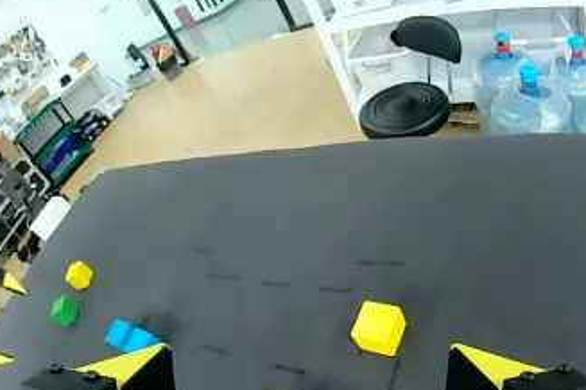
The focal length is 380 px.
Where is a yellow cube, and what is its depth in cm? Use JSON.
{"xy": [380, 324], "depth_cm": 27.4}
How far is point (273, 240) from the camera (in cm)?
42.5
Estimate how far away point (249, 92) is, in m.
2.900
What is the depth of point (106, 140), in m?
3.777
